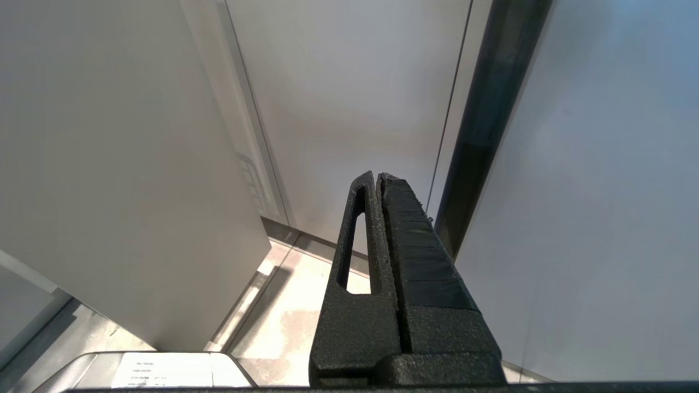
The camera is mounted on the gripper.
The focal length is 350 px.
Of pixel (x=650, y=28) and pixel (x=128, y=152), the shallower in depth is pixel (x=650, y=28).
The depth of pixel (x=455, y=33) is 36.5cm.
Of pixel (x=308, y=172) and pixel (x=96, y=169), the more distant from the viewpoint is pixel (x=308, y=172).
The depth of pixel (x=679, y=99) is 25.2cm.
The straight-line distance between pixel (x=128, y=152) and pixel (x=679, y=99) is 52.6cm.
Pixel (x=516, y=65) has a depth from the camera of 31.9cm.
